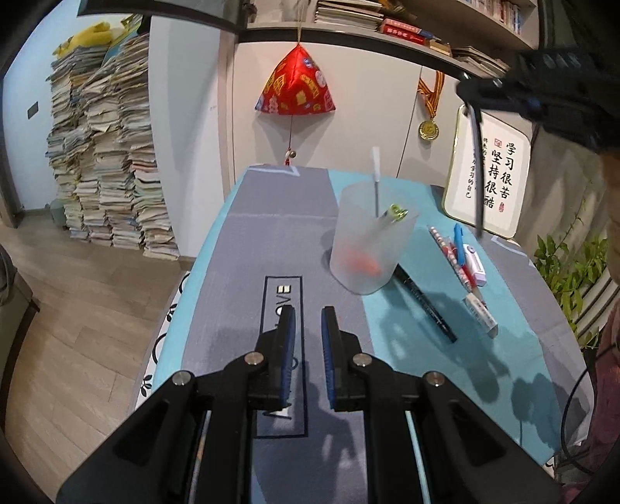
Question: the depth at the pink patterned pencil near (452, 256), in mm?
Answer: ~295 mm

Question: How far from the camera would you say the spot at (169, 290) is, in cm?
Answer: ~81.4 cm

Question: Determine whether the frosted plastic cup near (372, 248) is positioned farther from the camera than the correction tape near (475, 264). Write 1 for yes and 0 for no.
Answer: 0

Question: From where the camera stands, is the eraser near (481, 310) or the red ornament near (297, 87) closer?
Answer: The eraser

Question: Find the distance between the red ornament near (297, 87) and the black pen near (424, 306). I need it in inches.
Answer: ~18.1 in

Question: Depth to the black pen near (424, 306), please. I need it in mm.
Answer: ~234 mm

